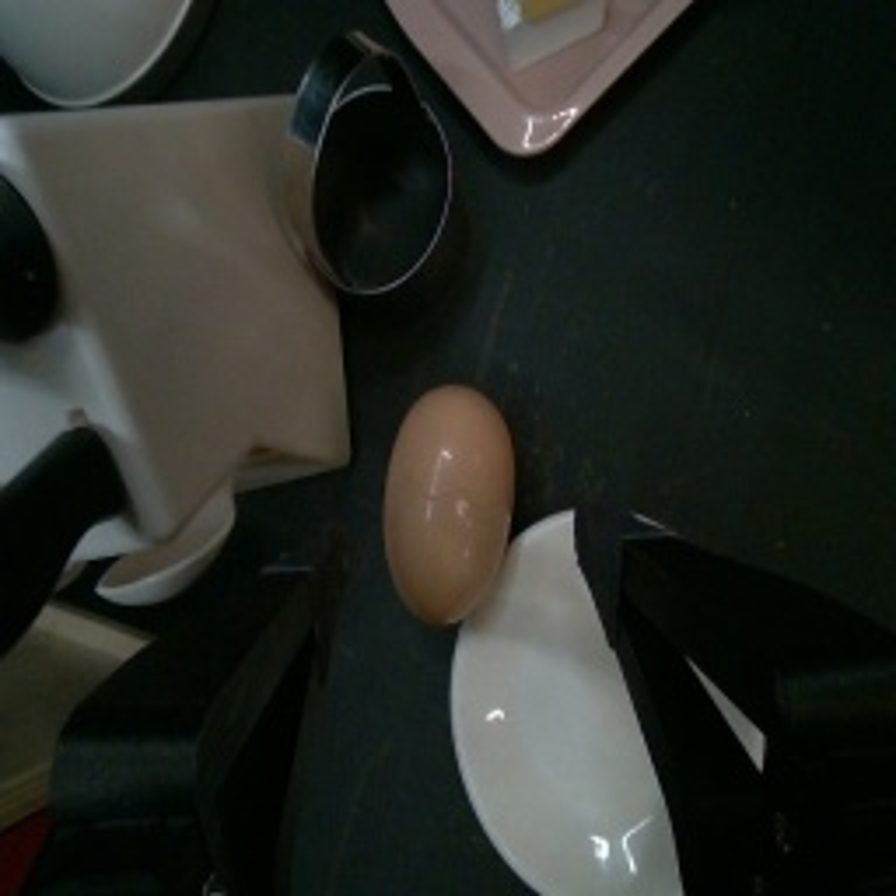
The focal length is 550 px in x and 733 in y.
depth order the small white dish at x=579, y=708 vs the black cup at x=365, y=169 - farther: black cup
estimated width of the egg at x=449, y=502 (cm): 4.5
